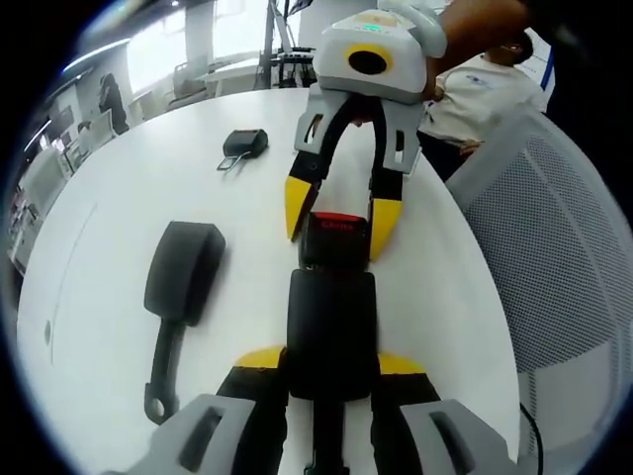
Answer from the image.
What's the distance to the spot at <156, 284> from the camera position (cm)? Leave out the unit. 11.3
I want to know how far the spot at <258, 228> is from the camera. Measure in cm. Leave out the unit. 17.6
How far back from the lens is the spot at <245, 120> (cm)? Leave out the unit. 31.0
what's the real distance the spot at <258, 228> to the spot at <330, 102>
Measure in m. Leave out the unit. 0.124
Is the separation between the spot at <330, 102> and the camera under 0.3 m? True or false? True.
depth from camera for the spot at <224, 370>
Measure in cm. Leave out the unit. 11.2
